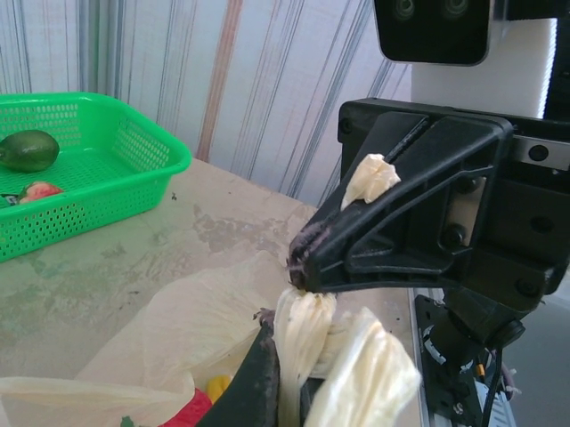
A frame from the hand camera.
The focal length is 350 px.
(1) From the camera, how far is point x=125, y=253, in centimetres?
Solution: Depth: 46.5 centimetres.
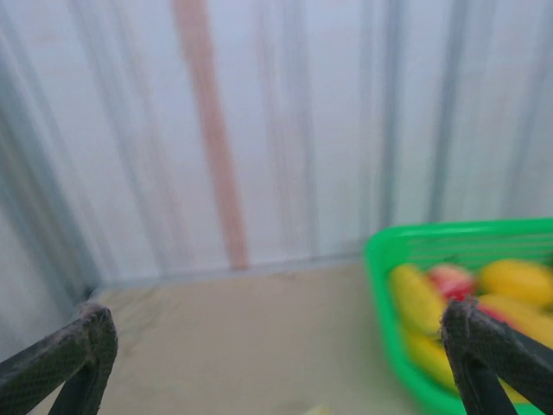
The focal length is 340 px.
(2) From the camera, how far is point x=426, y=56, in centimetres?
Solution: Depth: 46.8 centimetres.
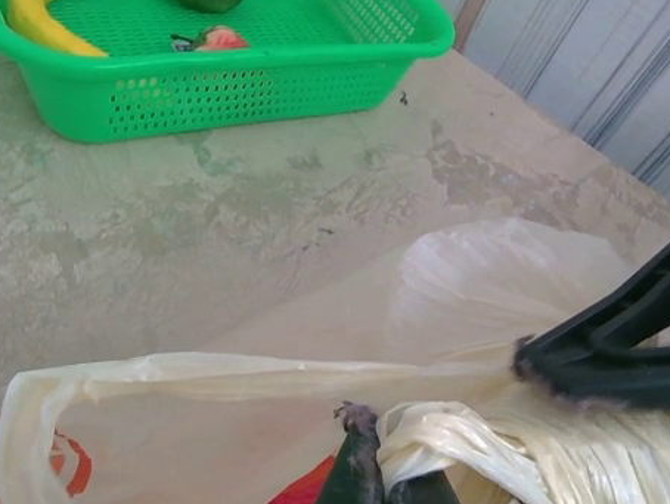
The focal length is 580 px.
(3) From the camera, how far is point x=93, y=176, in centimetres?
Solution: Depth: 41.5 centimetres.
